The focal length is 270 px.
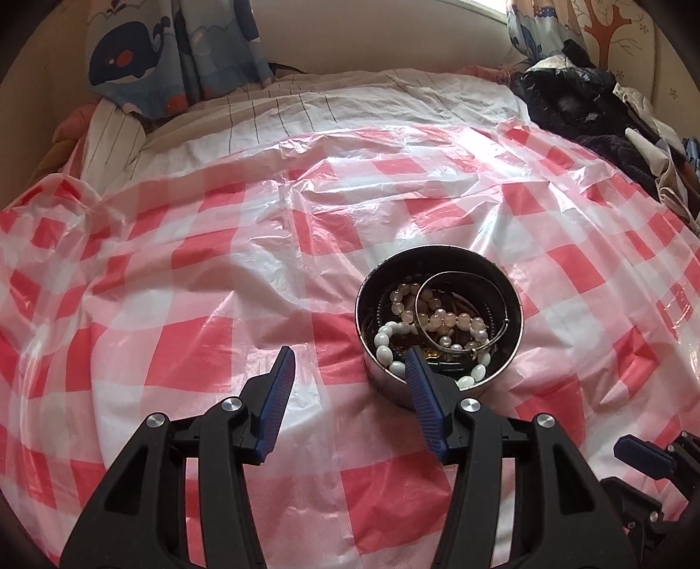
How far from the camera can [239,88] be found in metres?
0.571

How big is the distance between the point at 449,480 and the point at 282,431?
9.6 cm

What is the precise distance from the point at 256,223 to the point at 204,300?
0.091m

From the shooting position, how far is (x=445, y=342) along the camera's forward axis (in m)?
0.141

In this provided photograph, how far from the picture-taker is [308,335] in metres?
0.178

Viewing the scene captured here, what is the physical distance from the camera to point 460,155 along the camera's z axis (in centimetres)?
34.5

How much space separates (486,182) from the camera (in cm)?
28.4

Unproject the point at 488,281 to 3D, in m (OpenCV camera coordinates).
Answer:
(0.090, -0.002, 0.157)

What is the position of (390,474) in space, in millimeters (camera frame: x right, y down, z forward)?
(23, 103, 119)

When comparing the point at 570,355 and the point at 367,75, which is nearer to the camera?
the point at 570,355

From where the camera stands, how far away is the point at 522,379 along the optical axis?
0.141 metres

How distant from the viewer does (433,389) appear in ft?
0.277

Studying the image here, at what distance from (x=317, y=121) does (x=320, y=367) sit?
1.600 ft

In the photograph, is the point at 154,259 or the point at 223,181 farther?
the point at 223,181

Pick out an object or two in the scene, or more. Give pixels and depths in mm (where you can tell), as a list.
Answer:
- thin metal bangle [459,275]
- white oval-bead bracelet [384,341]
- pale round-bead string [441,317]
- red-and-white checked plastic sheet [218,262]: 191 mm
- round metal tin [503,350]: 125 mm

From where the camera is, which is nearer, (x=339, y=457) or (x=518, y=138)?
(x=339, y=457)

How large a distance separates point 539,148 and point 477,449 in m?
0.546

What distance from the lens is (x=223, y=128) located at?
473 millimetres
